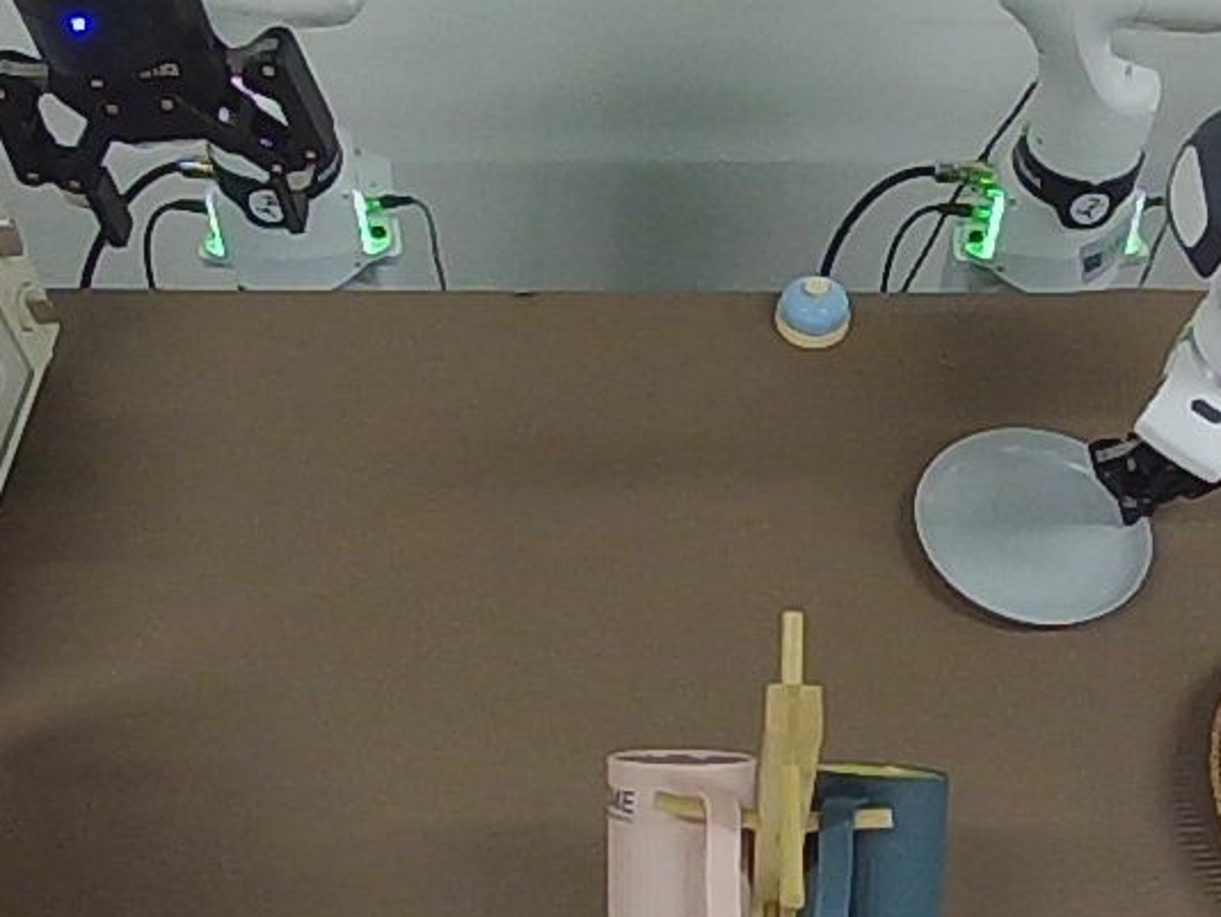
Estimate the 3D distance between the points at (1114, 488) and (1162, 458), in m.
0.046
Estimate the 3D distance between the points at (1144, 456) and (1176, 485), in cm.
5.6
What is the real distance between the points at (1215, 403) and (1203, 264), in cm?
8.9
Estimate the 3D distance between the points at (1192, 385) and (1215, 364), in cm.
1.9
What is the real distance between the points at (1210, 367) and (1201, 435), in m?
0.045
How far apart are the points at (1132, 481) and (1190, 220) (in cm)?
23.6
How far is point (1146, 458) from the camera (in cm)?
101.5
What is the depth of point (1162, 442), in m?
0.908
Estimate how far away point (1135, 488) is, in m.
1.064
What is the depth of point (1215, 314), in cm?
89.2
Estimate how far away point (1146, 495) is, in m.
1.065
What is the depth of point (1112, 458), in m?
1.023
